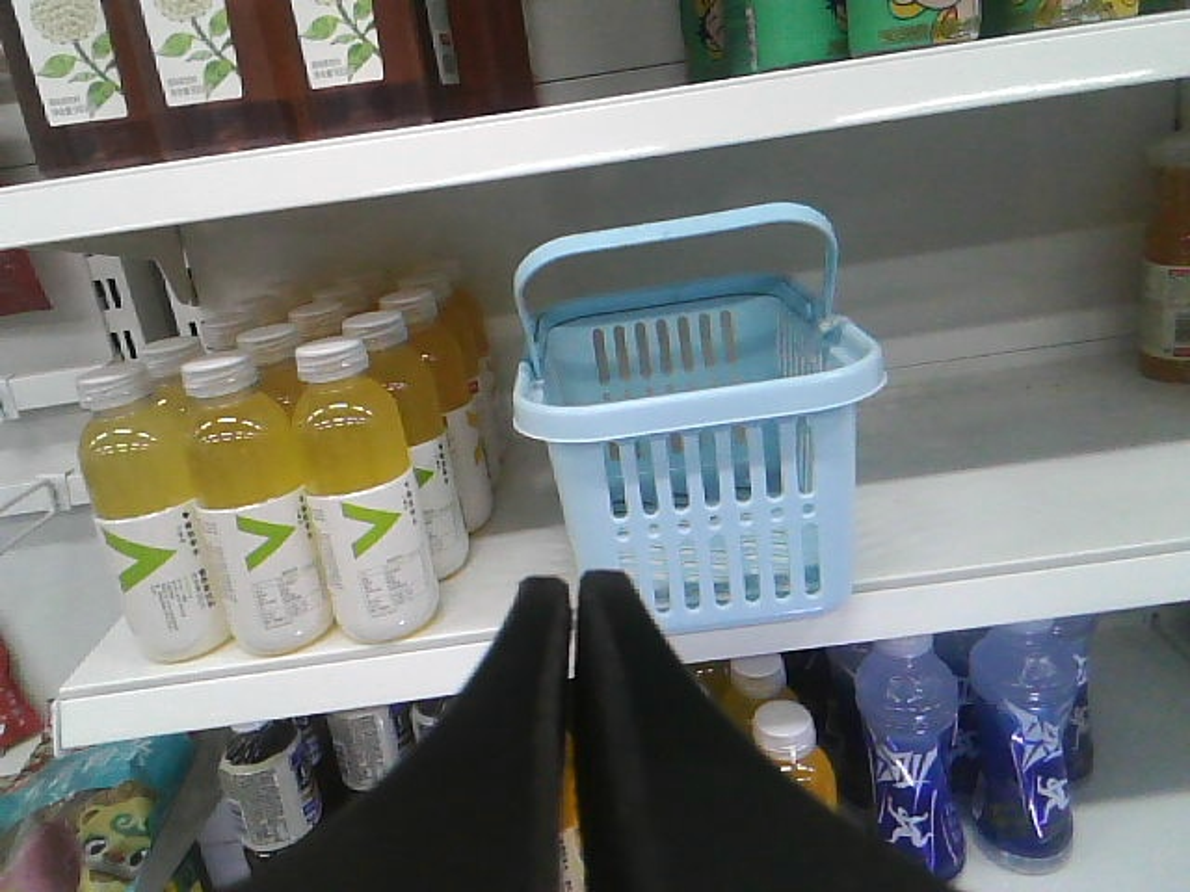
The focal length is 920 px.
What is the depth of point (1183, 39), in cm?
44.0
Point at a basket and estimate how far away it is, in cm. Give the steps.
Pixel: (692, 404)
Opposite edges: (548, 447), (866, 397)
Size in pixels = √((866 - 548)² + (447 - 397)²) = 322 px
Actual size ≈ 16.1 cm
Depth = focal length × actual size / size in pixels = 920 × 16.1 / 322 = 46.0 cm
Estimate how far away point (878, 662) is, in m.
0.659
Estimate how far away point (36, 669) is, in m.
0.956
